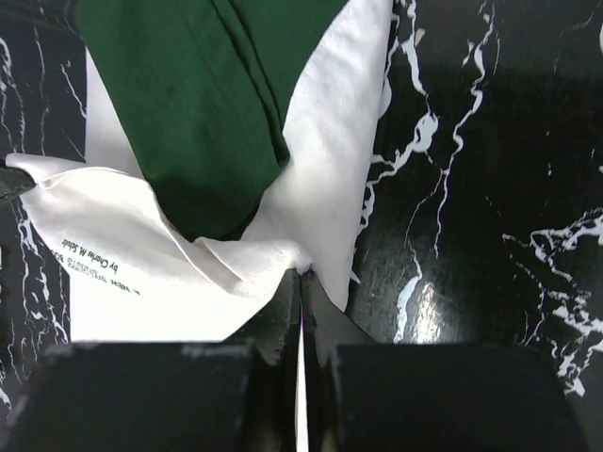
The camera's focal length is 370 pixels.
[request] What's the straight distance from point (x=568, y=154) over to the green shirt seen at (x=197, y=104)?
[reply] 20.6 cm
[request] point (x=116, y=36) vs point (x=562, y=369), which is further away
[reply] point (x=116, y=36)
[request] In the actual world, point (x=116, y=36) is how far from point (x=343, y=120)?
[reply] 16.9 cm
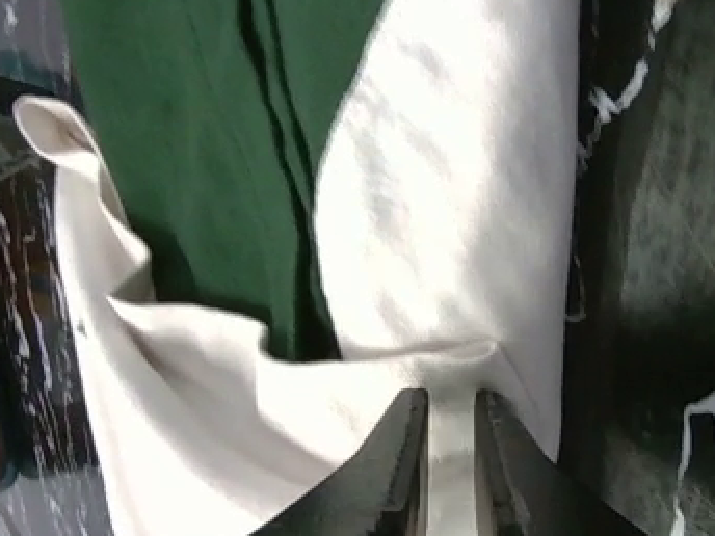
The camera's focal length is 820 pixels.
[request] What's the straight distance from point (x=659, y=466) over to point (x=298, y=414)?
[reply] 7.9 cm
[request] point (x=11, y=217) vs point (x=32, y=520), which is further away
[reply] point (x=32, y=520)
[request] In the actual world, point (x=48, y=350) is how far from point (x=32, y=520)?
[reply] 29.4 cm
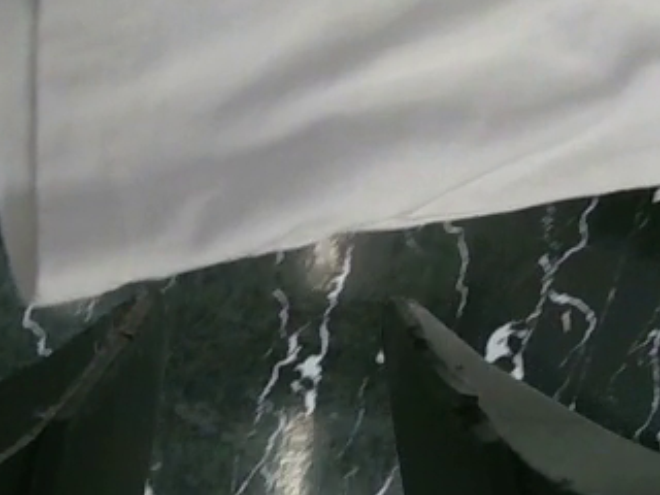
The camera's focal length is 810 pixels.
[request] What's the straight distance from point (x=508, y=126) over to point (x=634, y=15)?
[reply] 6.0 cm
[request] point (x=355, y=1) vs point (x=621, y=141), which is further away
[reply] point (x=621, y=141)
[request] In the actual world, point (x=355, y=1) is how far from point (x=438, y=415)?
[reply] 15.3 cm
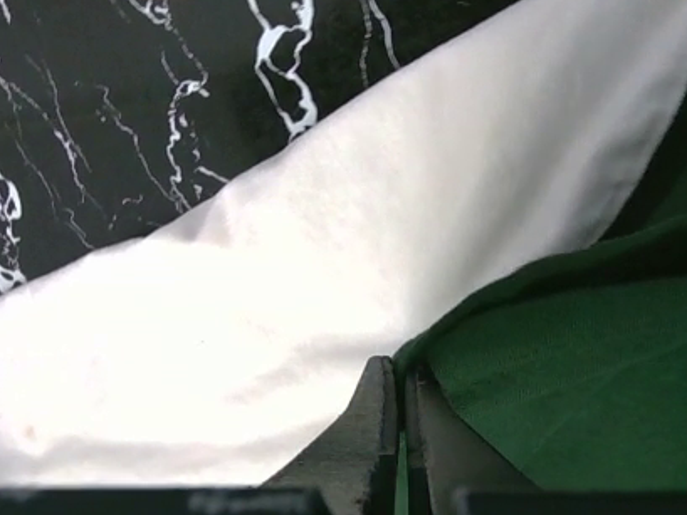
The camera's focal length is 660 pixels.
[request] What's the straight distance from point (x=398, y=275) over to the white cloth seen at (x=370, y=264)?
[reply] 1.3 cm
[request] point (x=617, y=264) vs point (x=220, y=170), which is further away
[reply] point (x=220, y=170)
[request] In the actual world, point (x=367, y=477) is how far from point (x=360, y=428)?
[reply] 1.9 cm
